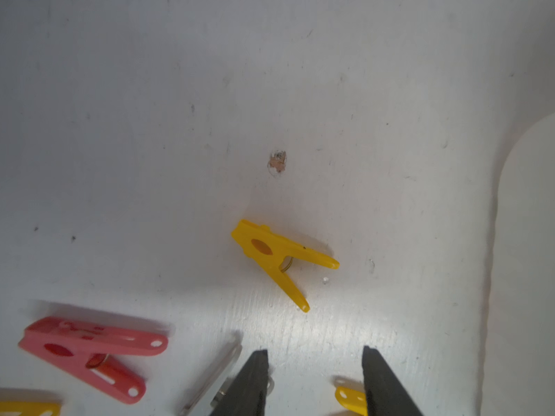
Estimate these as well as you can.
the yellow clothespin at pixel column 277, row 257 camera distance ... 4.8 inches
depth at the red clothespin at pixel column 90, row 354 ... 4.6 inches
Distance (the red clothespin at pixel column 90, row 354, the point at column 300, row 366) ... 4.2 inches
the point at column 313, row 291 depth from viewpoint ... 5.1 inches
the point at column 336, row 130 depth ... 4.9 inches
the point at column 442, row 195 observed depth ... 5.2 inches
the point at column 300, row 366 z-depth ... 5.3 inches
